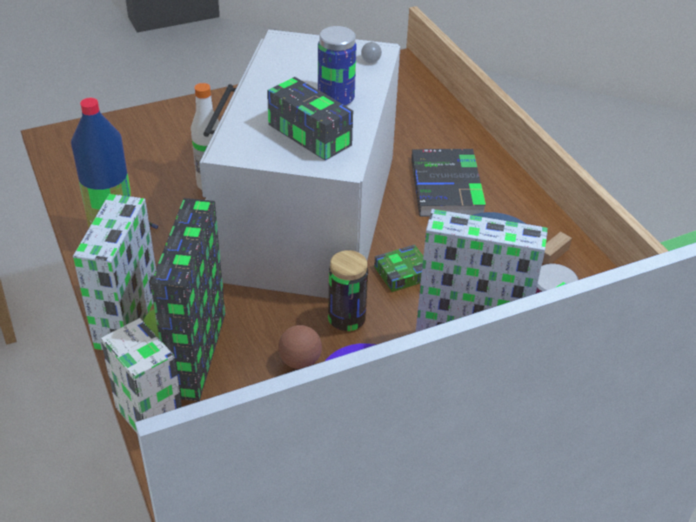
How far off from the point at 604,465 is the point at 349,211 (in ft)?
1.91

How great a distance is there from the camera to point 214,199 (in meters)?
1.62

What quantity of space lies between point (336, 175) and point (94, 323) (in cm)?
47.3

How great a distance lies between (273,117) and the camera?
1.63 metres

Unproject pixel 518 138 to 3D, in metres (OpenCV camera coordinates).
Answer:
(0.365, -0.261, 2.022)

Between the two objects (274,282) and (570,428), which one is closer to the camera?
(570,428)

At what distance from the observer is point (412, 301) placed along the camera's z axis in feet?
5.68

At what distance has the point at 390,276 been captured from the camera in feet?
5.70

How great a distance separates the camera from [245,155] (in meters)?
1.59

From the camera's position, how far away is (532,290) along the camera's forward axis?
1.49 m

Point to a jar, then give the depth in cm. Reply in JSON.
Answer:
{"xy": [337, 63], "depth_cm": 163.5}

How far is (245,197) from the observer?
5.264ft

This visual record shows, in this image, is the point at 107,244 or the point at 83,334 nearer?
the point at 107,244

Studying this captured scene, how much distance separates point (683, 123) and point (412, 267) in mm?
2495

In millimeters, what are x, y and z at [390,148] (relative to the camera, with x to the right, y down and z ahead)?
(87, -234, 1965)

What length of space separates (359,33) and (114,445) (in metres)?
2.31

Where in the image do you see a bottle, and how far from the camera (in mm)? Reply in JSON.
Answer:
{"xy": [98, 159], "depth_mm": 1657}

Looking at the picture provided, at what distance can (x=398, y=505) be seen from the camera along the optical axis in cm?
132.0

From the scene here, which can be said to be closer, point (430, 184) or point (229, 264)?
point (229, 264)
